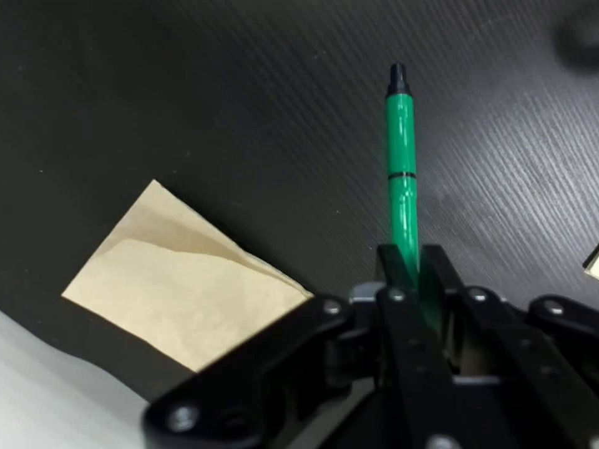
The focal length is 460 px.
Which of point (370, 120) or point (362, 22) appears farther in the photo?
point (370, 120)

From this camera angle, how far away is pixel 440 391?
82 millimetres

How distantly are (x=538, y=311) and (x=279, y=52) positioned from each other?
0.209 meters

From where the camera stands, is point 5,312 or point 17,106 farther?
point 5,312

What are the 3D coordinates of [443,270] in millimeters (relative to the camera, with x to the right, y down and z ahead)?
(46, 15, 144)

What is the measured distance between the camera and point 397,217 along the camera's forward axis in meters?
0.169

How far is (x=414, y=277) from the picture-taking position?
16.4 centimetres

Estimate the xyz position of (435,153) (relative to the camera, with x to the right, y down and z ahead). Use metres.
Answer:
(0.089, -0.047, 0.296)

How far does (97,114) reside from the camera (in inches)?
11.14

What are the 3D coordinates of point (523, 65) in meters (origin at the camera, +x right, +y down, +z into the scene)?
(0.137, -0.097, 0.273)

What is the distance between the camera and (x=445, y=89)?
0.914ft

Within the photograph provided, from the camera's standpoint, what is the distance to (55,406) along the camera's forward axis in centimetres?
34.0

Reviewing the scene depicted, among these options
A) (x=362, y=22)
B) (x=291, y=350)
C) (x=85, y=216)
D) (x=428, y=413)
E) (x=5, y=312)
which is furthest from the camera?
(x=5, y=312)

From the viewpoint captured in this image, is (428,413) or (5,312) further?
(5,312)

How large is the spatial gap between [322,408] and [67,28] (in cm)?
25.1

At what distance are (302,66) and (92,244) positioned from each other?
0.611ft

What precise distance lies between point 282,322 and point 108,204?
0.762 feet

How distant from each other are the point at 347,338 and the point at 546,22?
0.246m

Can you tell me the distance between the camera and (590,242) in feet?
1.078

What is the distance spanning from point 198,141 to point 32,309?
7.16 inches

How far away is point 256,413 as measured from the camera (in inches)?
3.42

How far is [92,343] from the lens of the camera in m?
0.360

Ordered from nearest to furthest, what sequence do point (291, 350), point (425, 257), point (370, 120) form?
point (291, 350) < point (425, 257) < point (370, 120)
